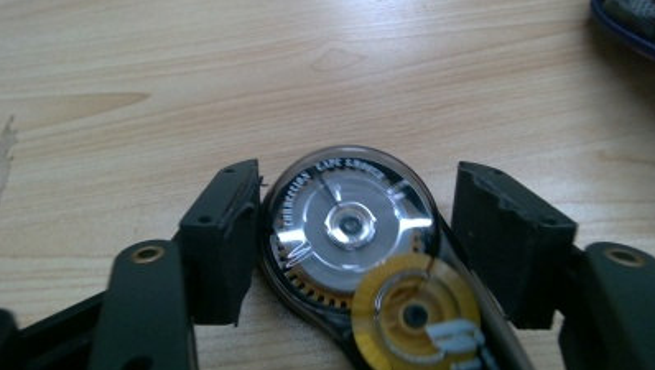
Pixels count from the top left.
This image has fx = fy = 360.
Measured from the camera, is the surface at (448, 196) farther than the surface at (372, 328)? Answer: yes
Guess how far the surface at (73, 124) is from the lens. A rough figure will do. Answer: 0.13 m
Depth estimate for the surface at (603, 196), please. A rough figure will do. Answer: 0.11 m
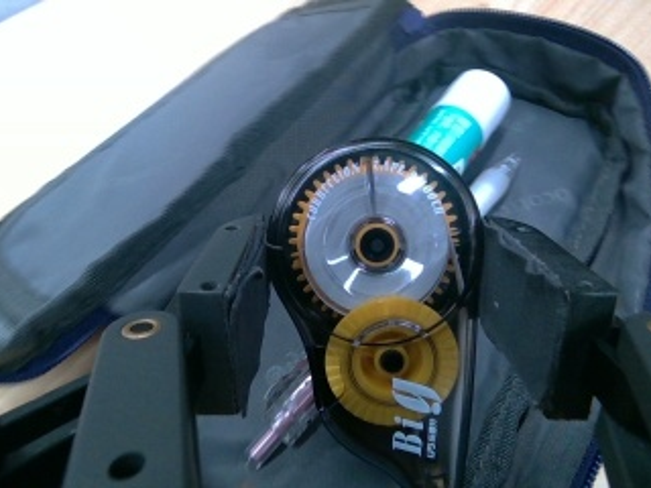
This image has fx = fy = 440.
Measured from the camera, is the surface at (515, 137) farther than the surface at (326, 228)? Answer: yes
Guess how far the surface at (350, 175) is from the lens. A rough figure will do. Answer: 0.09 m
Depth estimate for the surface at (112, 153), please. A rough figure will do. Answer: 0.18 m
